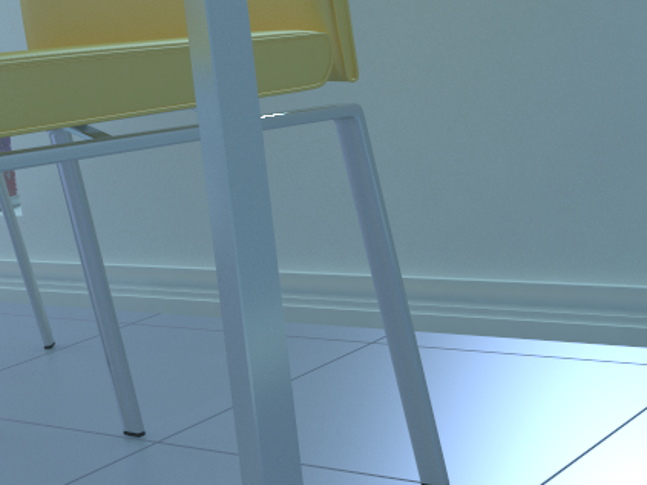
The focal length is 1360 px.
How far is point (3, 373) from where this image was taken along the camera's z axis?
161cm

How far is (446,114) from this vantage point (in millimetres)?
1521

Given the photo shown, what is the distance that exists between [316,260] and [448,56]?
324 millimetres

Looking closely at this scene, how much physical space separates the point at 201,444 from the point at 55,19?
1.35 feet

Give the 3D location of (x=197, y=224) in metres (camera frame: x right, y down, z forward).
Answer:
(-0.17, -0.02, 1.79)

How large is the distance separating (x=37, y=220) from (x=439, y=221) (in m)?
0.69

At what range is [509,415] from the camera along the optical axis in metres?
1.25

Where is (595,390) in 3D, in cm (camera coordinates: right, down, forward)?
(26, 14, 130)

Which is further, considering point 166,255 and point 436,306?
point 166,255

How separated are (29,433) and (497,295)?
0.52 meters

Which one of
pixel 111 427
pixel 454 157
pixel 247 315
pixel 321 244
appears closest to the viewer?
pixel 247 315

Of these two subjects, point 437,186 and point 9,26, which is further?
point 9,26

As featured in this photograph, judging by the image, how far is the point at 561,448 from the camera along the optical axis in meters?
1.15

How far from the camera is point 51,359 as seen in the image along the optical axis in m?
1.65

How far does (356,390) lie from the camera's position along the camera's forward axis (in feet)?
4.55

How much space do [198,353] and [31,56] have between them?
2.88 ft

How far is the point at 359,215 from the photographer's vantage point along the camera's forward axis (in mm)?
1030

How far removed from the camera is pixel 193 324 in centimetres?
176

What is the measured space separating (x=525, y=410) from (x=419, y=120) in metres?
0.41

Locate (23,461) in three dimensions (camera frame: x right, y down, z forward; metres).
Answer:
(-0.28, 0.20, 1.28)

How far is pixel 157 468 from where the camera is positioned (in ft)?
3.99

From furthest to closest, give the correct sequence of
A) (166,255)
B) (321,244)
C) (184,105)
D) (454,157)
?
(166,255) > (321,244) > (454,157) > (184,105)

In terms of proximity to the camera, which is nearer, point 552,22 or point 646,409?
point 646,409
